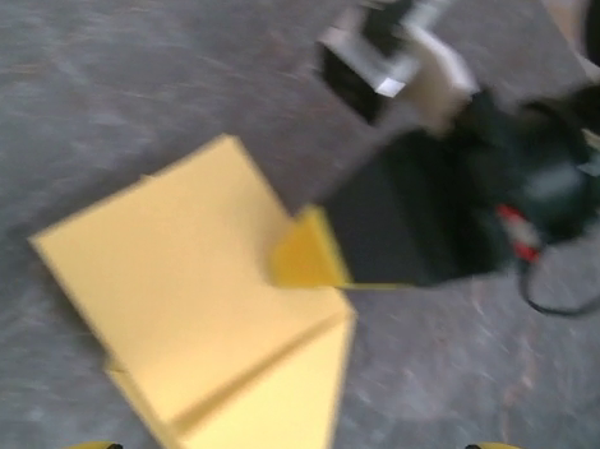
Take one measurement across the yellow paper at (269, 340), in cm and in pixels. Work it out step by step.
True size ≈ 10.2 cm
Endpoints: (146, 423), (339, 295)
Size in pixels = √((339 − 146)² + (423 − 295)²) = 232 px
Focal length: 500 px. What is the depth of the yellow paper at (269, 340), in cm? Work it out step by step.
Distance = focal length × true size / size in pixels = 500 × 10.2 / 232 = 22.0 cm
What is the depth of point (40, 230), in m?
0.220
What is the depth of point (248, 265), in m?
0.222
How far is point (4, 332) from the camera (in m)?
0.202
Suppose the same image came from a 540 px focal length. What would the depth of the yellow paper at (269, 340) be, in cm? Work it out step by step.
Distance = focal length × true size / size in pixels = 540 × 10.2 / 232 = 23.7 cm
